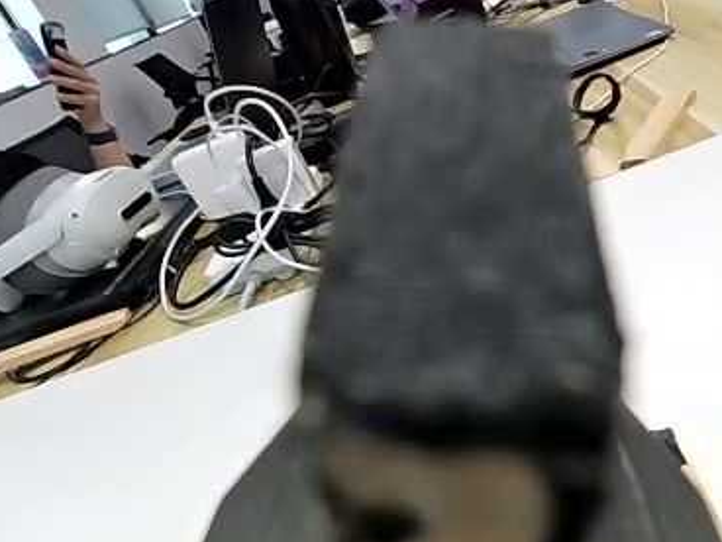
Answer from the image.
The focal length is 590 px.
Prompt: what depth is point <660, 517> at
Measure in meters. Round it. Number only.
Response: 0.06

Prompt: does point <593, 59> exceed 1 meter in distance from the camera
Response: no

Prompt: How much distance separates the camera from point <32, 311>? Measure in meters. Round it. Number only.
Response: 0.68

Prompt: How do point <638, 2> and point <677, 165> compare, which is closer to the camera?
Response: point <677, 165>

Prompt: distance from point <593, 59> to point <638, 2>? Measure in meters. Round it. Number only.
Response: 0.28

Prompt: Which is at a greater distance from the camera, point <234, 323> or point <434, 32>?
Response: point <234, 323>

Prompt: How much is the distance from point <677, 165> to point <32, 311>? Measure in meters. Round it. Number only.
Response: 0.64

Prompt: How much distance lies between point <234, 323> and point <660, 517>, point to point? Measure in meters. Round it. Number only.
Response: 0.45

